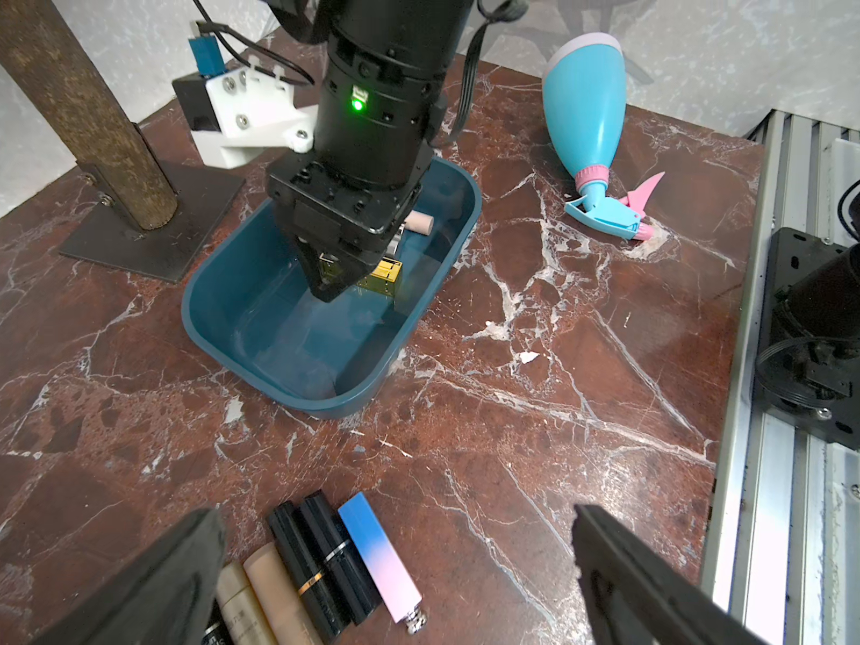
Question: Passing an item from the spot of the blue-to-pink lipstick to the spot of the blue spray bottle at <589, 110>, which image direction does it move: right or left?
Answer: Right.

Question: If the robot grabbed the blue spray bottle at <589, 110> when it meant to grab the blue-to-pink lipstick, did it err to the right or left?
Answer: Right.

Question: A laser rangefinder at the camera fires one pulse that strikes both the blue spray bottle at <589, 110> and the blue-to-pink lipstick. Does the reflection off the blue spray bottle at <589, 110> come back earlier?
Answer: No.

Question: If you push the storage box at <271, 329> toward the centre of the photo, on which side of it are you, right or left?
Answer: Left.

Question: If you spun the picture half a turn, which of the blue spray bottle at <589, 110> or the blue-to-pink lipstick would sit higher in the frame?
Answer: The blue-to-pink lipstick.

